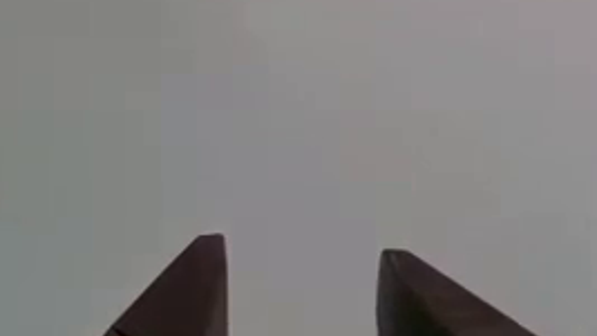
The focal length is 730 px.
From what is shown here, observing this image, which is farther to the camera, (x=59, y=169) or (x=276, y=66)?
(x=276, y=66)

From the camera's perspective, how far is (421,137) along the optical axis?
305 mm

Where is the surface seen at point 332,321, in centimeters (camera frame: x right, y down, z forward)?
(1.1, 5.1, 24.8)

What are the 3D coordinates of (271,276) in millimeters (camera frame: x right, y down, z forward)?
(-10, 36, 246)

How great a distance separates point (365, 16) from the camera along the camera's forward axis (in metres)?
0.33

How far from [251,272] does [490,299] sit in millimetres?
96

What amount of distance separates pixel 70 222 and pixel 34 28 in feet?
0.25

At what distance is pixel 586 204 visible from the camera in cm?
32.5

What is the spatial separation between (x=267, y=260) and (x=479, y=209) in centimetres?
9.8

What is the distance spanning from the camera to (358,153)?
0.29m

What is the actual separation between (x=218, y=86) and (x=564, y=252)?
15.7 centimetres

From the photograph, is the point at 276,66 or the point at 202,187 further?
the point at 276,66

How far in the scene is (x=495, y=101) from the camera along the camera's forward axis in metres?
0.33

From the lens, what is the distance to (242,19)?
0.29 m

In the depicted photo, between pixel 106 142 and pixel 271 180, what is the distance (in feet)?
0.20

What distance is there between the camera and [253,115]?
0.28 metres

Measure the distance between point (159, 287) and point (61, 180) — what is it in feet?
0.53

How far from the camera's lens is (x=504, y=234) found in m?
0.30

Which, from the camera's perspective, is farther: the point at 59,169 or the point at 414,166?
the point at 414,166

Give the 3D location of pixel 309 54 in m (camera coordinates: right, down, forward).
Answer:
(0.004, -0.047, 0.301)

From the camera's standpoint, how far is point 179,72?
0.885 ft
